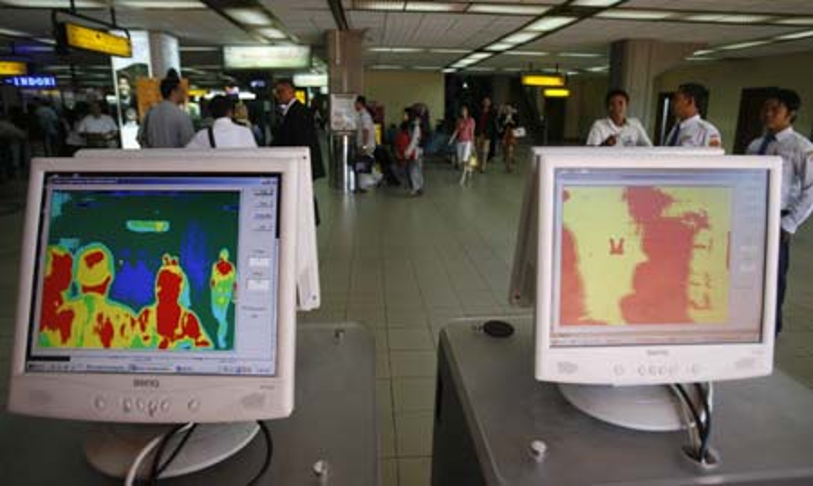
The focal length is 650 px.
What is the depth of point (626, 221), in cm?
99.6
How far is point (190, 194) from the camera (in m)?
0.937
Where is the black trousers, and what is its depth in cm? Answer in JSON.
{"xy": [781, 279], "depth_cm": 265.3}
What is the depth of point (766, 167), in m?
0.991
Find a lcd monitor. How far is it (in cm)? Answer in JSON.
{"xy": [158, 293], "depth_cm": 93.5}
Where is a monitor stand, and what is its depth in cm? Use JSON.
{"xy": [190, 457], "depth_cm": 93.1}
